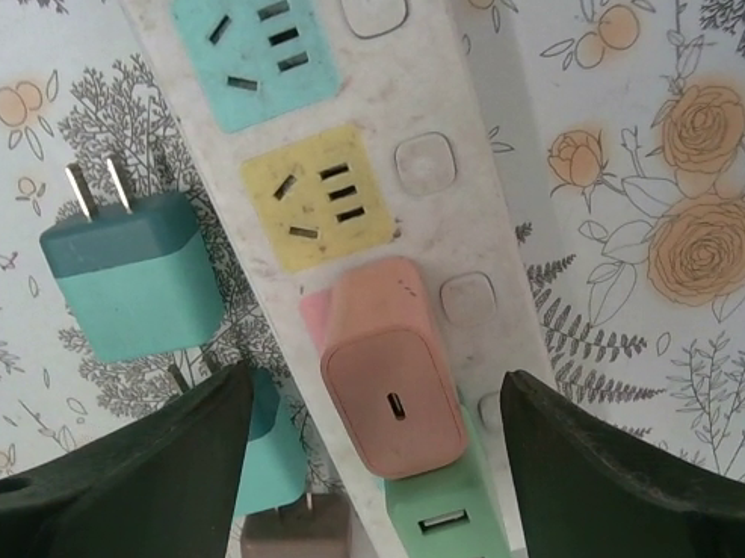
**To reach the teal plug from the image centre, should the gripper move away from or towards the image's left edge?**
towards

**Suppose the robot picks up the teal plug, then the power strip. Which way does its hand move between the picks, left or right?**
right

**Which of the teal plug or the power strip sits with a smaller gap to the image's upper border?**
the power strip

